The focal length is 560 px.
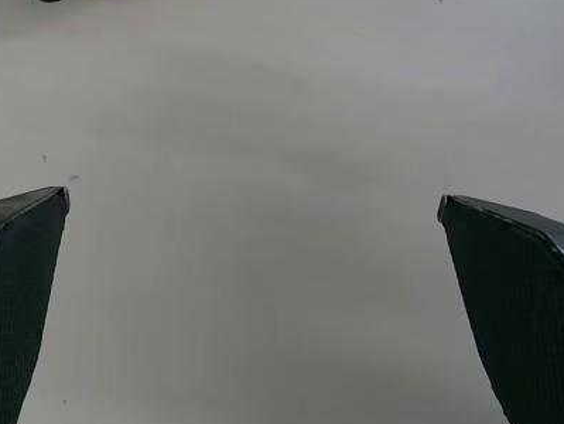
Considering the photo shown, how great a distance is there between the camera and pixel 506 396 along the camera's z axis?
0.085m

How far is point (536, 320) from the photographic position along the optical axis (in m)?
0.078

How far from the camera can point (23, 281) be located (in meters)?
0.075

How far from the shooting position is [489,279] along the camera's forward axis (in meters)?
0.090

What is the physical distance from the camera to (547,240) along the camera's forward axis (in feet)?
0.255

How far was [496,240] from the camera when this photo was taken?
3.49 inches

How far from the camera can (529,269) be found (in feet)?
0.262

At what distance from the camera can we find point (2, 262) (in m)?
0.068
